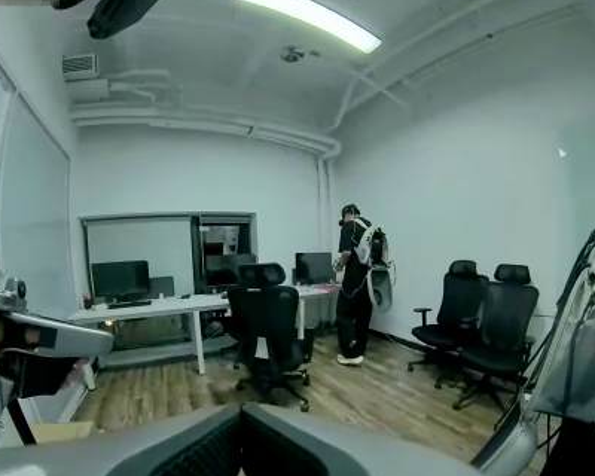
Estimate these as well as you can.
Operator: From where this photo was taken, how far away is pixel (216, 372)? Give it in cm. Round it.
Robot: It's roughly 192 centimeters from the lens.
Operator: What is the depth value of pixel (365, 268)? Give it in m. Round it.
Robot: Looks like 2.35 meters.
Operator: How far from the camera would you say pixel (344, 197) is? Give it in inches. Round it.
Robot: 147 inches from the camera.
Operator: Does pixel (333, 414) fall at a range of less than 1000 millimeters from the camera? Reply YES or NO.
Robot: NO
